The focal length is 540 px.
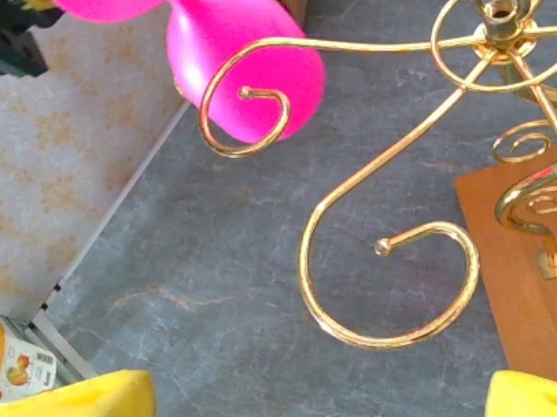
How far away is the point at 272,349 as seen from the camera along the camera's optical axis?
0.55 meters

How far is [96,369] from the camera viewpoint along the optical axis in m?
0.65

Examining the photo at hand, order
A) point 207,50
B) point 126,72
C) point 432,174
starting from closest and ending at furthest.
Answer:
point 207,50 → point 432,174 → point 126,72

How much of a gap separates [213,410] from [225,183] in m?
0.26

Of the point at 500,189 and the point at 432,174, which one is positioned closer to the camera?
the point at 500,189

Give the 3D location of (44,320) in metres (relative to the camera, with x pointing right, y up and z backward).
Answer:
(-0.302, -0.145, -0.722)

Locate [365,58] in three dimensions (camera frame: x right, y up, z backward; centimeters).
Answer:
(10.7, 18.4, -64.6)

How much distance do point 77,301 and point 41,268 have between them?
115mm

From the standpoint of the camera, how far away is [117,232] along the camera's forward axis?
724mm

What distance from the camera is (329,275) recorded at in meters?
0.55

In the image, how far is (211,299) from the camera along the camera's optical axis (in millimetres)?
608

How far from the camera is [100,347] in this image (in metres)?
0.66

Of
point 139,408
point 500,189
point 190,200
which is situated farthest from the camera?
point 190,200

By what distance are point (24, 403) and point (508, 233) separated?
451 mm

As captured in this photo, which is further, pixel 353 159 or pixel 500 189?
pixel 353 159

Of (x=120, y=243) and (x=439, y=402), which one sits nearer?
(x=439, y=402)

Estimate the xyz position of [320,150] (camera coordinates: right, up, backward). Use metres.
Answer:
(0.049, 0.068, -0.622)

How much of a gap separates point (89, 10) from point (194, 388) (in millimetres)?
447

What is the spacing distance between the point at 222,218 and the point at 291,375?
209 mm

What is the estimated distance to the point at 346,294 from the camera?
53.4cm

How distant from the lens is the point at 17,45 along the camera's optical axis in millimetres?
250

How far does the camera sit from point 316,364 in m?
0.52

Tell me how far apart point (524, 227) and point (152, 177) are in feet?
1.66
